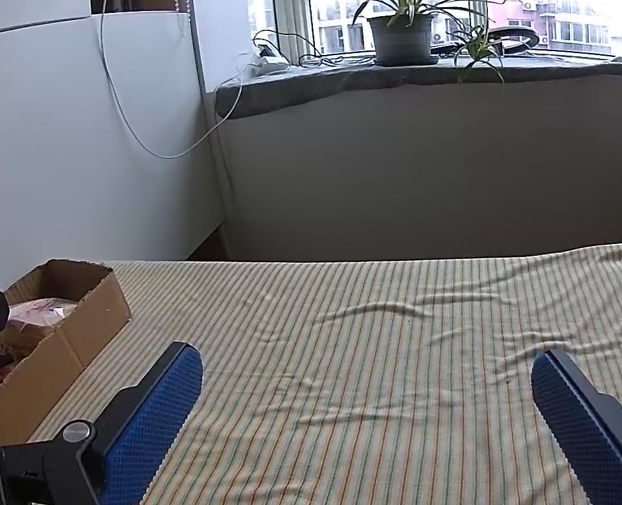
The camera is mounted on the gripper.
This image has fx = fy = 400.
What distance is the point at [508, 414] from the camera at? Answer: ~245 mm
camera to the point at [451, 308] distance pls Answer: ~355 mm
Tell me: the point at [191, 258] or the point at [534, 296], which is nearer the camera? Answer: The point at [534, 296]
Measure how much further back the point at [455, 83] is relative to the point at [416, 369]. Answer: ~366 mm
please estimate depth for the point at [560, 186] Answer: ~701 mm
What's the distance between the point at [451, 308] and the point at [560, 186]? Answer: ~550 mm
